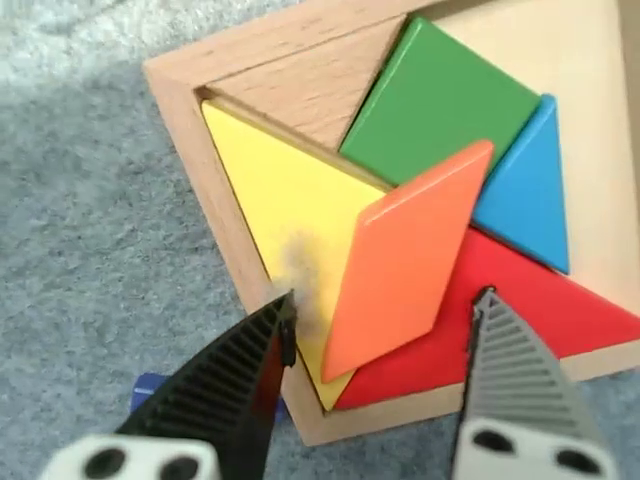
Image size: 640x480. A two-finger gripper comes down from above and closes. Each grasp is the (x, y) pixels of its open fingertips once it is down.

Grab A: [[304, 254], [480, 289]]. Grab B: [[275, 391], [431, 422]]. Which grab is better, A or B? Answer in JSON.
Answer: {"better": "A", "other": "misses"}

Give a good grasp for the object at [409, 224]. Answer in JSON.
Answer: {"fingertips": [[302, 254], [482, 290]]}

